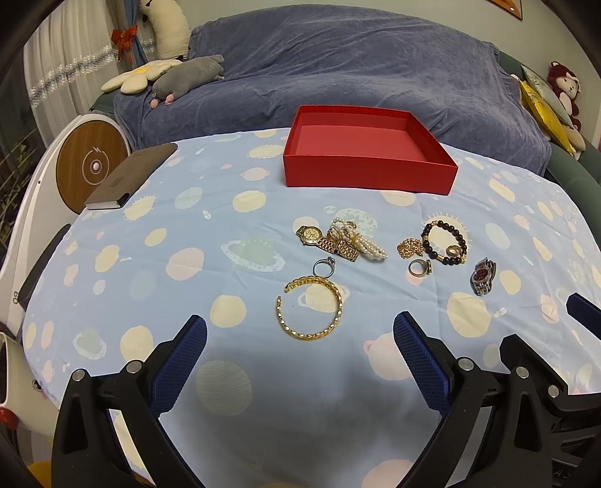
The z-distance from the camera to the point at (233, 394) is 15.1 centimeters.
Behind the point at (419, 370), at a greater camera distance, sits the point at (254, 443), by 4.9 centimeters.
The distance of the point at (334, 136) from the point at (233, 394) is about 44.0 centimeters.
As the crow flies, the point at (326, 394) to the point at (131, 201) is 41.9 centimeters.
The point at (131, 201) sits 32.8 centimeters from the camera.
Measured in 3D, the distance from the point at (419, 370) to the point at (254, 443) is 13.4 centimeters.
